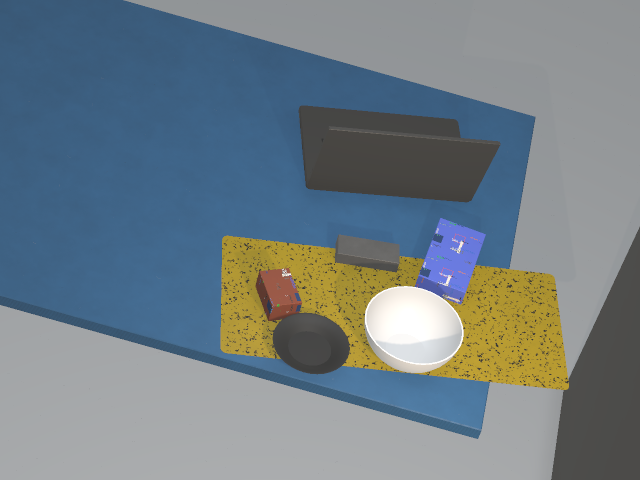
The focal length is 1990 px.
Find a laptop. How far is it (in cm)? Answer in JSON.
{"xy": [391, 154], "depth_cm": 391.2}
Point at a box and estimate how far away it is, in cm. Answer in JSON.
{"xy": [278, 293], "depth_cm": 375.0}
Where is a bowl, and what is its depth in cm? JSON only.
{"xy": [412, 329], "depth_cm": 380.7}
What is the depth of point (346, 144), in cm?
387.6
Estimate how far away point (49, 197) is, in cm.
386.0
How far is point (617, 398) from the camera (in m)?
4.163
